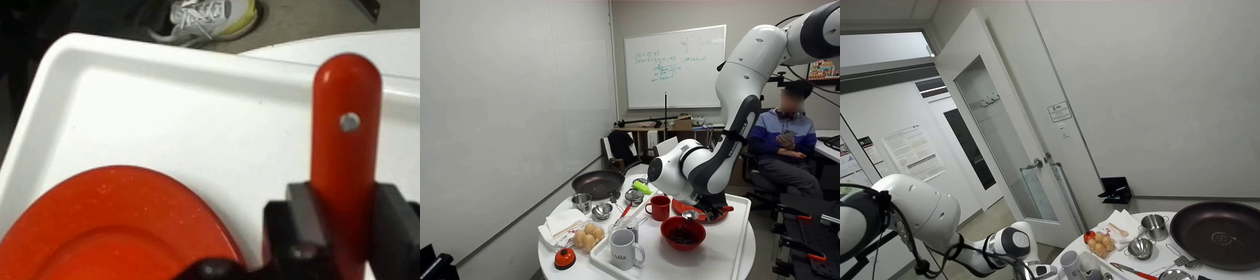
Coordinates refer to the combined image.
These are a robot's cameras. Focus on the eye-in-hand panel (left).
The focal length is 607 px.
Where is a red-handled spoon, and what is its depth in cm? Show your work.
Pixel: (346, 146)
Edges: (310, 159), (375, 163)
Apparent span = √((375 - 310)² + (163 - 159)²) = 65 px
Actual span ≈ 1.6 cm
Depth = focal length · actual span / apparent span = 607 · 1.6 / 65 = 14.9 cm
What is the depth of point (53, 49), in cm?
44.7
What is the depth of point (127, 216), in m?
0.370
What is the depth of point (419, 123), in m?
0.298
